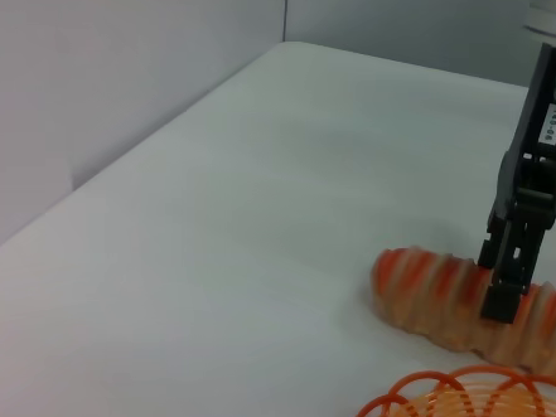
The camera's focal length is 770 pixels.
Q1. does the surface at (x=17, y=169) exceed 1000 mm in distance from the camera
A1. No.

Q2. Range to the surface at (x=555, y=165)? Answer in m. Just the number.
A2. 0.377

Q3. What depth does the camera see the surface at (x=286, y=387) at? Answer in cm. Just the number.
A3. 41.3

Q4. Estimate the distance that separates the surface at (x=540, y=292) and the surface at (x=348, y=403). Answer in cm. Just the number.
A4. 13.1

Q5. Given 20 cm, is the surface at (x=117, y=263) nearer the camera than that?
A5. No.

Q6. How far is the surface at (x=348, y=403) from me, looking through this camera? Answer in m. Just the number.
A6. 0.404

